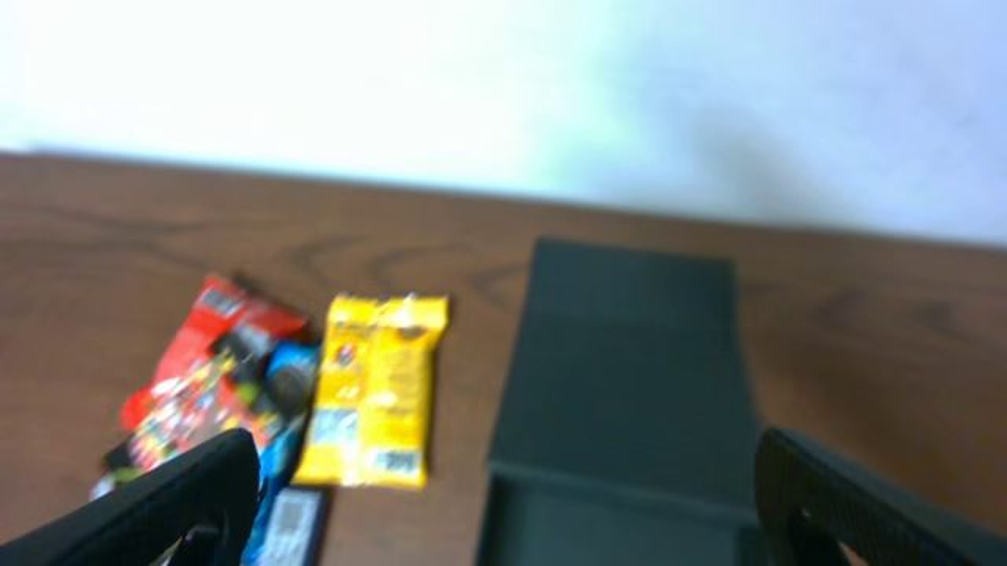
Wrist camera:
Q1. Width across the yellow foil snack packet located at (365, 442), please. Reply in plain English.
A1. Just about 100 millimeters.

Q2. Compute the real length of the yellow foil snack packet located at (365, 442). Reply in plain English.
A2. Roughly 165 millimeters at its longest.

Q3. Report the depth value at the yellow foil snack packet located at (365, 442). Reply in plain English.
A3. It's about 428 millimeters away.

